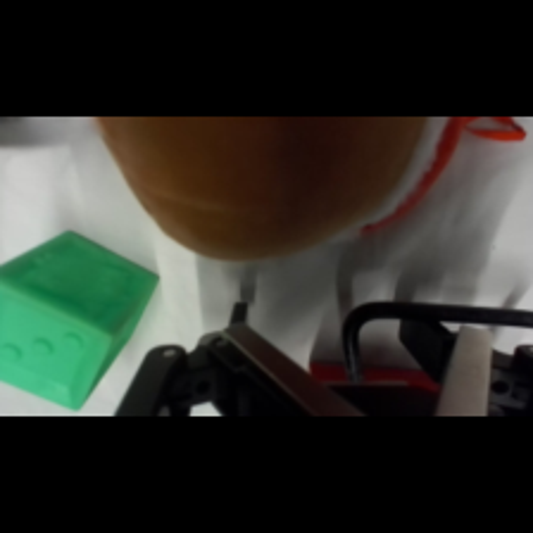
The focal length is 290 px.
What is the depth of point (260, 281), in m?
0.163
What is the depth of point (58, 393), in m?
0.136
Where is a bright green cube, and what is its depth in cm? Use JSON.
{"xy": [70, 305], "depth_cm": 12.2}
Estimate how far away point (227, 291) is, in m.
0.167
